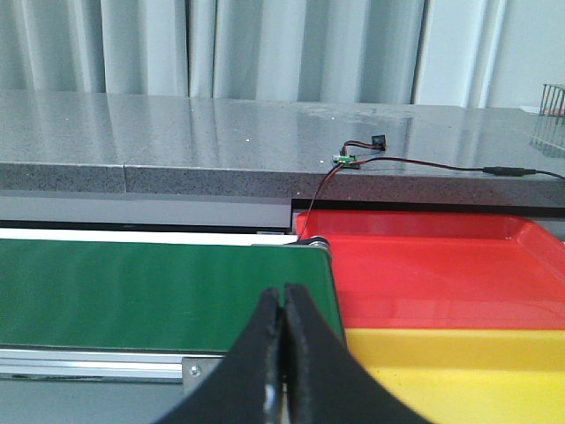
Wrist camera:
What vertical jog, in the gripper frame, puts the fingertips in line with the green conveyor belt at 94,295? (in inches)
Down 4.7 inches.
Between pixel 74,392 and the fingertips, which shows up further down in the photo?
Pixel 74,392.
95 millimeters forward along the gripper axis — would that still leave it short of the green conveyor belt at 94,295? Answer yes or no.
Yes.
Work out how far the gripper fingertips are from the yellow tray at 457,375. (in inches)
About 12.1 inches.
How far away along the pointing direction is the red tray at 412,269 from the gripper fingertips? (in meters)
About 0.366 meters.
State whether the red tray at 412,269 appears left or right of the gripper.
Right.
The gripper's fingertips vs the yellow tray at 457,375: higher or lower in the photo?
Higher.
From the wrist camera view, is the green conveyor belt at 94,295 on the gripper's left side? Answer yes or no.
Yes.
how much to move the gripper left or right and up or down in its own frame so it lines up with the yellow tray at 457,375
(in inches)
Right 5.6 inches and down 7.6 inches.
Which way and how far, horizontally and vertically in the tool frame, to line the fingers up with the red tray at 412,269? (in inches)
Right 6.1 inches and down 7.5 inches.
